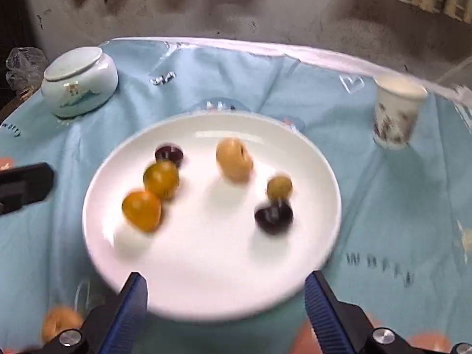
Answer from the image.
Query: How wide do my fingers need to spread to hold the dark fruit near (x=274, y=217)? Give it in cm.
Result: 3.4 centimetres
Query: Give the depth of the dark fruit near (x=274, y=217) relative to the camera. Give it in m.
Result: 0.270 metres
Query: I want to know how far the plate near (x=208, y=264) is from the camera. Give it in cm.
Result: 27.0 centimetres
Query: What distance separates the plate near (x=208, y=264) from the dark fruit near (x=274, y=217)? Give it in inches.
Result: 2.9 inches
